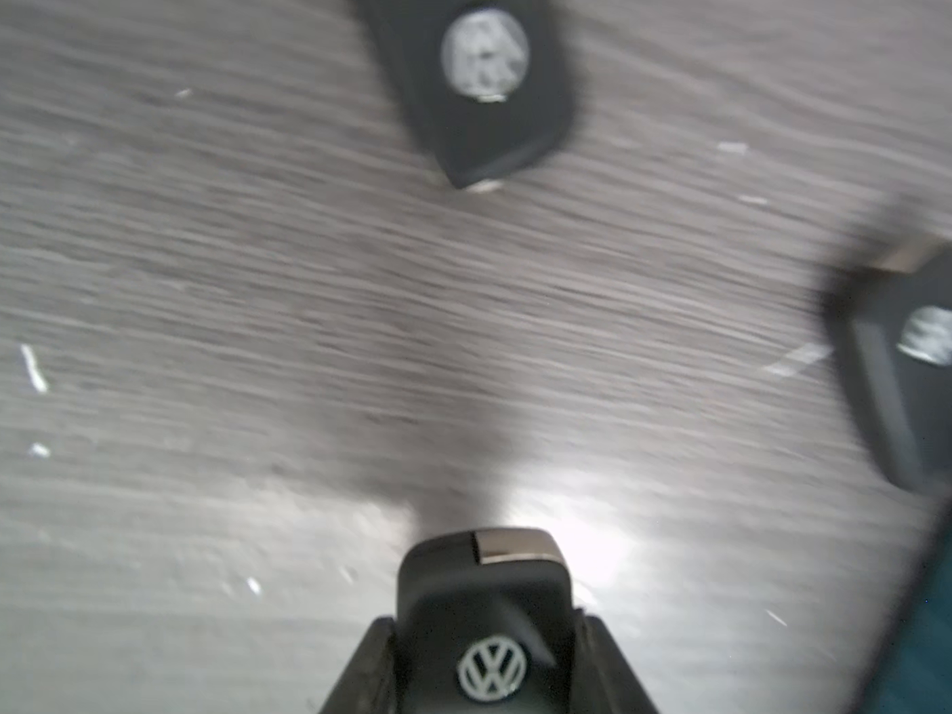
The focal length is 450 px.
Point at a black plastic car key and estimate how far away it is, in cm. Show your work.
Location: (907, 333)
Opposite edges: (886, 255), (944, 472)
Size in the image = sqrt((944 - 886)^2 + (472 - 255)^2) = 225 px
True size: about 6.1 cm
Depth = focal length * true size / size in the image = 450 * 6.1 / 225 = 12.2 cm
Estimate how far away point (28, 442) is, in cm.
10.0
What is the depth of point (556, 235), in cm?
10.5
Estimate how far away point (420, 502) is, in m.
0.12
